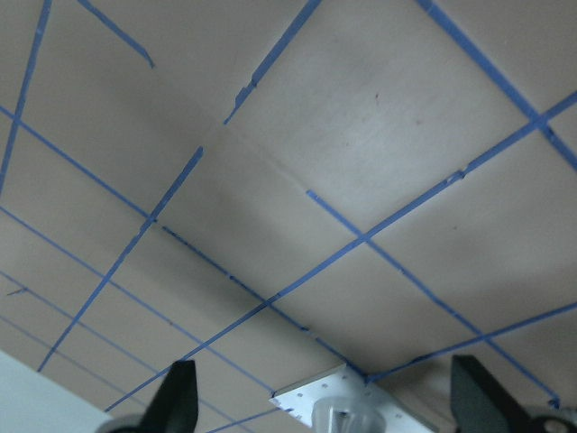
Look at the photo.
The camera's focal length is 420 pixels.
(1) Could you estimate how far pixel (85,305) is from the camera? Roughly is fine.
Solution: I'd estimate 92 cm.
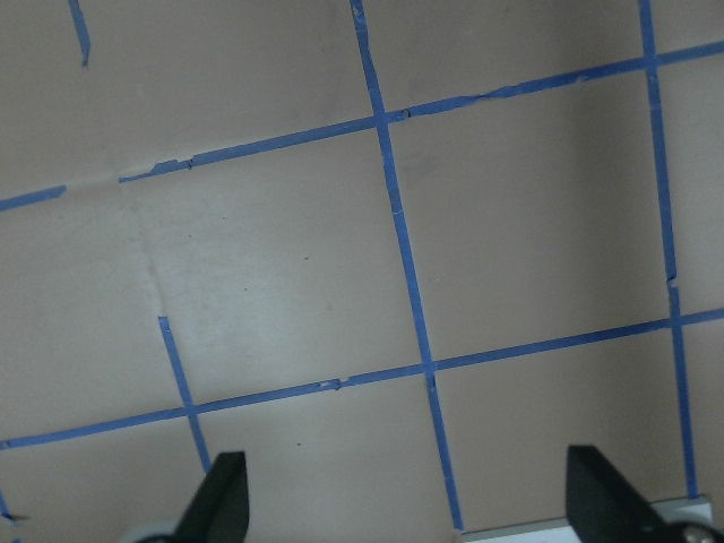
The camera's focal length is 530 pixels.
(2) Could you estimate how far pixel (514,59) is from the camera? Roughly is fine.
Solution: I'd estimate 46 cm.
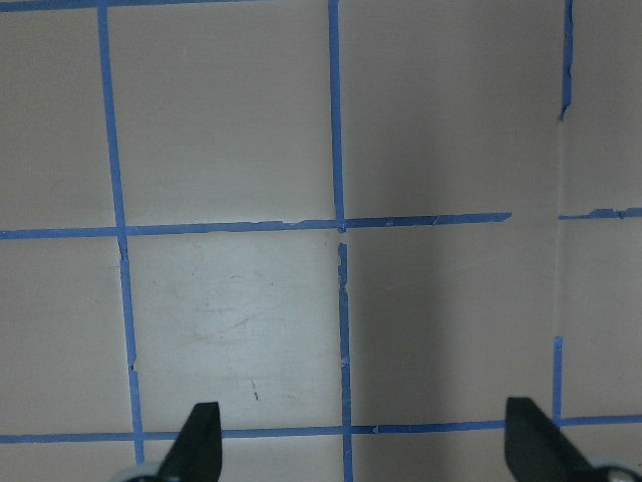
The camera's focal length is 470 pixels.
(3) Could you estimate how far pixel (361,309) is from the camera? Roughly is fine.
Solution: I'd estimate 52 cm.
